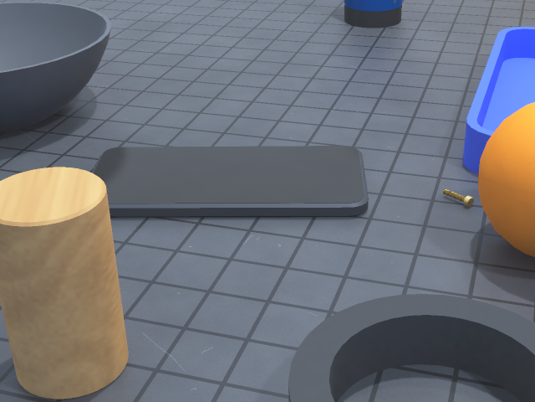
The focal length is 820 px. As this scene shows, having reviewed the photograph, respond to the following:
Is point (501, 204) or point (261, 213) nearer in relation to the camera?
point (501, 204)

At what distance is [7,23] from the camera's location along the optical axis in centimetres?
61.8

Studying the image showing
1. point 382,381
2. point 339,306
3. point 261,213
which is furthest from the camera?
point 261,213

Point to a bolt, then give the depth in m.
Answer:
(460, 198), 0.437 m

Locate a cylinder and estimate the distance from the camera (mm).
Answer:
(60, 282), 287 mm

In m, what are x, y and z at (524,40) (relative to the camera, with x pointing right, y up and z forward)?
(0.198, 0.123, 0.630)

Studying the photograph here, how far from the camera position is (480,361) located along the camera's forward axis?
0.31 metres

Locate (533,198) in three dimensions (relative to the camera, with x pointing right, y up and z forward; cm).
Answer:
(11.4, 0.1, 35.1)

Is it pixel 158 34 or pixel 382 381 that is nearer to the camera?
pixel 382 381

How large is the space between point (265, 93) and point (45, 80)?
0.534ft

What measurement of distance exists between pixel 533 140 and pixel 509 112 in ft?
0.64

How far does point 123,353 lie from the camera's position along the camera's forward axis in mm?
322

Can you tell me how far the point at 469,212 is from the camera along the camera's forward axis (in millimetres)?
430

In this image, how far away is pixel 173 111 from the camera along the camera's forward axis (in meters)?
0.56

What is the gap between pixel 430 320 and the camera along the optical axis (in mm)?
313

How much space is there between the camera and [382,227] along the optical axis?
16.49 inches

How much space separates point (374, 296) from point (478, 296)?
0.05 metres

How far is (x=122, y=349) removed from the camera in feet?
1.05

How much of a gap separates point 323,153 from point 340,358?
0.654ft
